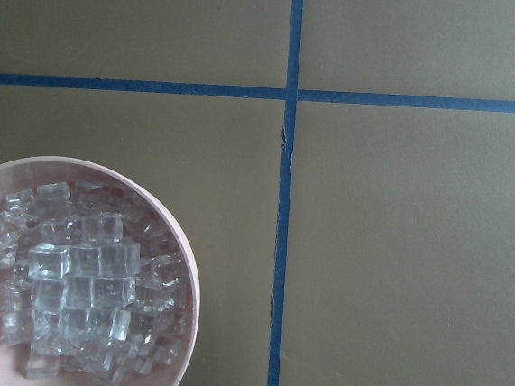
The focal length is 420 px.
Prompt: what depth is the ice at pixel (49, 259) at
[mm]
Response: 315 millimeters

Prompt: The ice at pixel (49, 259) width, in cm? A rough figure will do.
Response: 3 centimeters

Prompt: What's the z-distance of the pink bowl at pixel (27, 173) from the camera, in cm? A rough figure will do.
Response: 30 centimeters

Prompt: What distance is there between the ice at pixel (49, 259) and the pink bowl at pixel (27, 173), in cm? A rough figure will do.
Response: 7 centimeters

